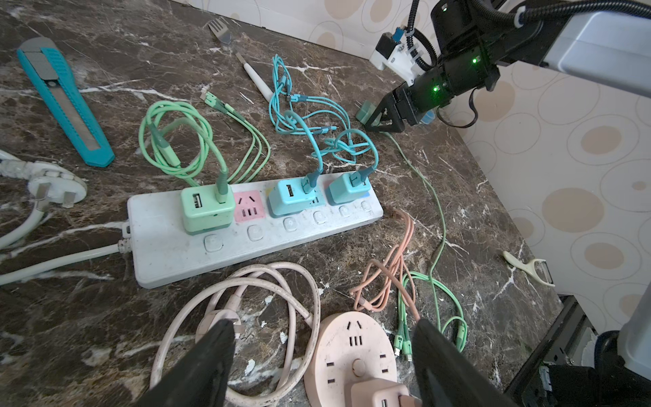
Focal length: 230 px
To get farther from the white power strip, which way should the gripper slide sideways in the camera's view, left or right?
right
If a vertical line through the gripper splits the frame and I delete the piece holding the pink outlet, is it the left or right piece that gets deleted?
left
